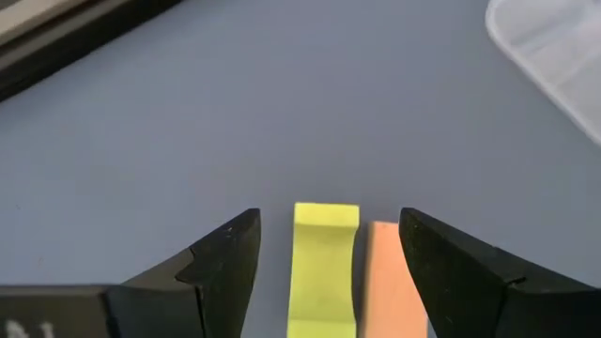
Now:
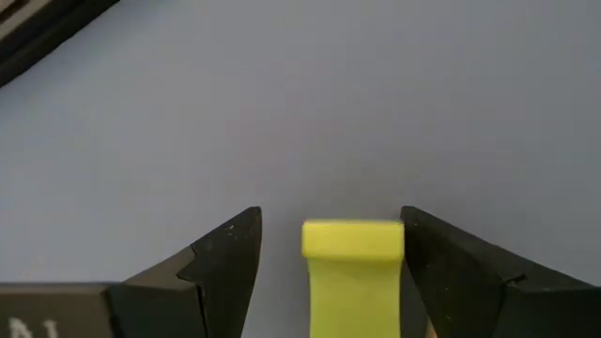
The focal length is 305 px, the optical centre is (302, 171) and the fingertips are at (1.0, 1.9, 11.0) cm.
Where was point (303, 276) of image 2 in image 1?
[290, 237]
